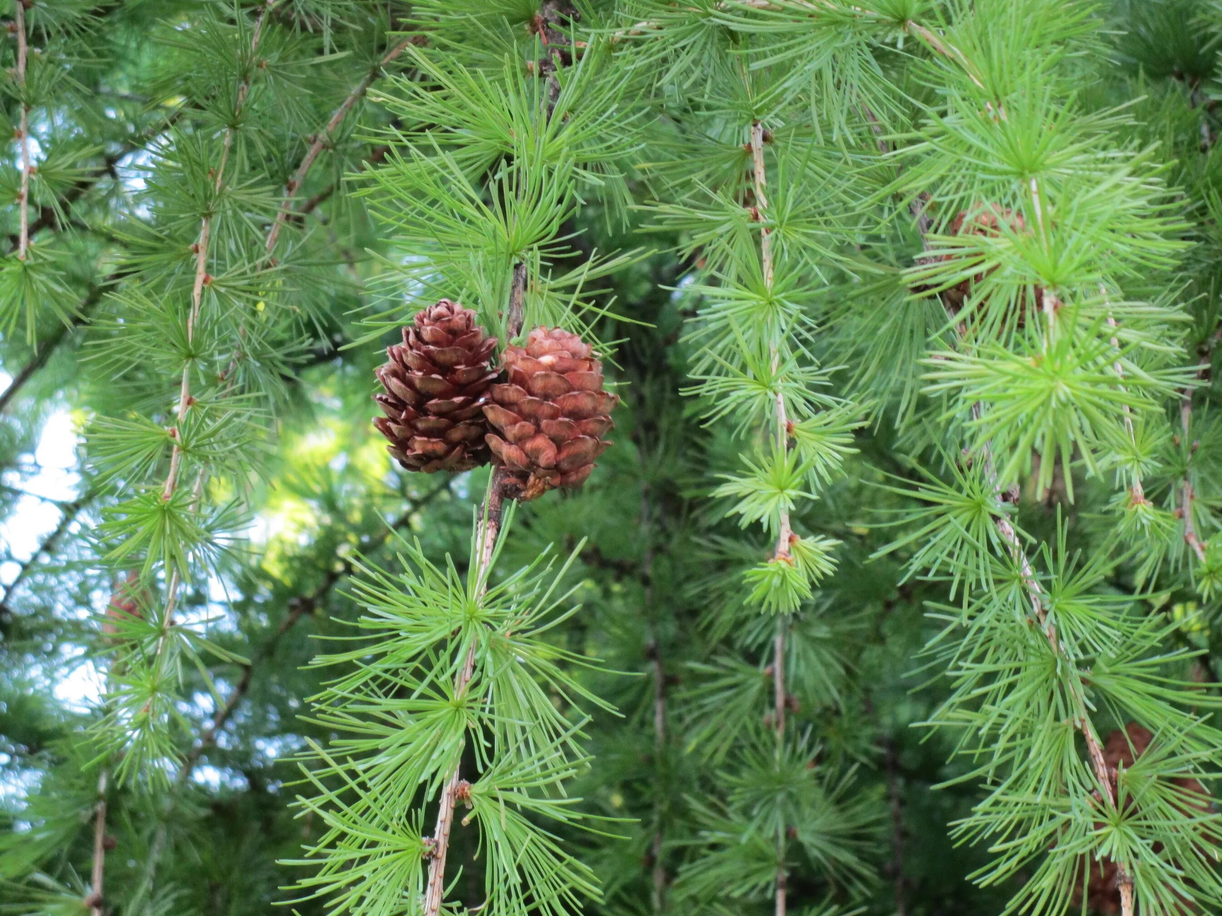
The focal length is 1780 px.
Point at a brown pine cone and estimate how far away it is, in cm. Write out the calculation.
Location: (548, 413)
Opposite edges: (537, 497), (559, 328)
Span in pixels = sqrt((559 - 537)**2 + (497 - 328)**2) = 170 px
Real span ~ 2.3 cm
Depth = focal length * real span / span in pixels = 1780 * 2.3 / 170 = 24.1 cm
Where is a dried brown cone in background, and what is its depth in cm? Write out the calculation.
Location: (437, 391)
Opposite edges: (428, 473), (447, 300)
Span in pixels = sqrt((447 - 428)**2 + (473 - 300)**2) = 174 px
Real span ~ 2.5 cm
Depth = focal length * real span / span in pixels = 1780 * 2.5 / 174 = 25.6 cm
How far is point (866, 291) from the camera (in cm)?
28.0
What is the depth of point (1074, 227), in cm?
22.1
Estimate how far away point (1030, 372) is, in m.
0.211
